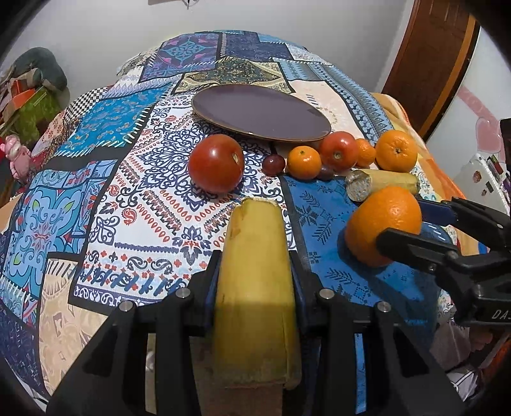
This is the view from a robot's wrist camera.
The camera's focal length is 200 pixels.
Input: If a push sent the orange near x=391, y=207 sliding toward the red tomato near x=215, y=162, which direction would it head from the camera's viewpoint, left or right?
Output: left
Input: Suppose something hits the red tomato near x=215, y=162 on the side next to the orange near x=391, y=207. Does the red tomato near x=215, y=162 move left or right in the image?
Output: left
